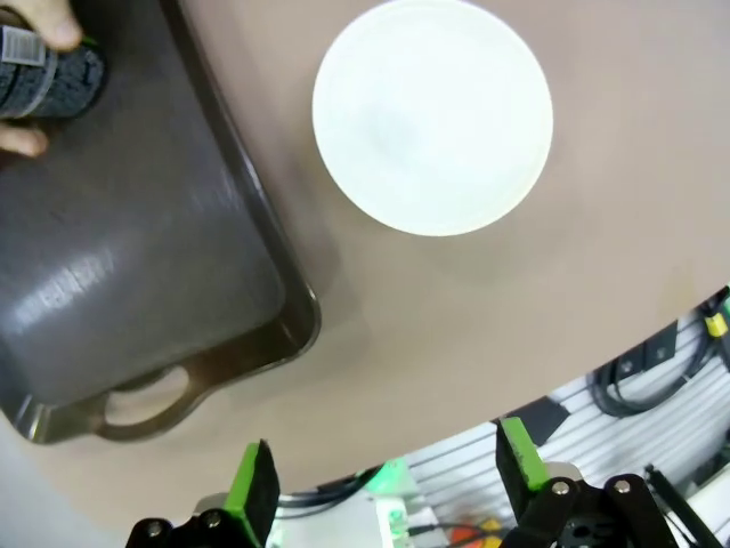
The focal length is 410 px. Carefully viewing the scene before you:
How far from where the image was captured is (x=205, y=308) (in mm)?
241

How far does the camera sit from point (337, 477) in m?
0.29

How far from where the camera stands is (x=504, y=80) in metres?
0.17

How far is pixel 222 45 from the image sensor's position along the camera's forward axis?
195 mm

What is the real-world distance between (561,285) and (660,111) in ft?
0.49

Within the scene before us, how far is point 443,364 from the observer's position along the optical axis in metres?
0.27

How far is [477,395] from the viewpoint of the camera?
0.910 feet

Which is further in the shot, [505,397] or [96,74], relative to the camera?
[505,397]

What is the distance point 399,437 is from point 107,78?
0.31m

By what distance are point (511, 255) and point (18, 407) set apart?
0.39m

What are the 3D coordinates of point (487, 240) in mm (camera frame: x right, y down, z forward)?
(74, -24, 242)

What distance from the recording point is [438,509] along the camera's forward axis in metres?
0.51

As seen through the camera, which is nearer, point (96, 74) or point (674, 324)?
point (96, 74)

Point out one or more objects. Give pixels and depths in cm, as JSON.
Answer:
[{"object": "dark can", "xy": [46, 74], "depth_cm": 13.2}]

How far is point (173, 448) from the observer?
10.87 inches

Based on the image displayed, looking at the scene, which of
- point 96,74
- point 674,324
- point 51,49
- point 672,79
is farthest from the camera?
point 674,324

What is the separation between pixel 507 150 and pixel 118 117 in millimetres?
214

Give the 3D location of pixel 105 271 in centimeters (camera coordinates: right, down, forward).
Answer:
(-16.4, -0.6, 22.7)
